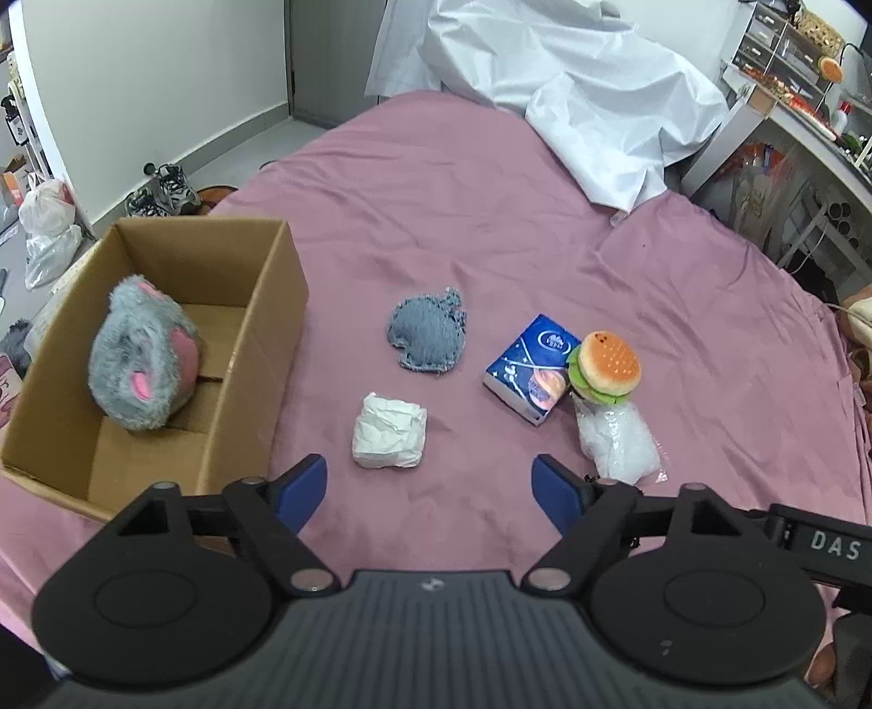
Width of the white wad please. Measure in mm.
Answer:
46
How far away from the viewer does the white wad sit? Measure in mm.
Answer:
243
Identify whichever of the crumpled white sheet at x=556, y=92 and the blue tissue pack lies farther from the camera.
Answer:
crumpled white sheet
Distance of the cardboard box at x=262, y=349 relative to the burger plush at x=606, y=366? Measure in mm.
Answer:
214
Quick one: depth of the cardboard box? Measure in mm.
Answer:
215
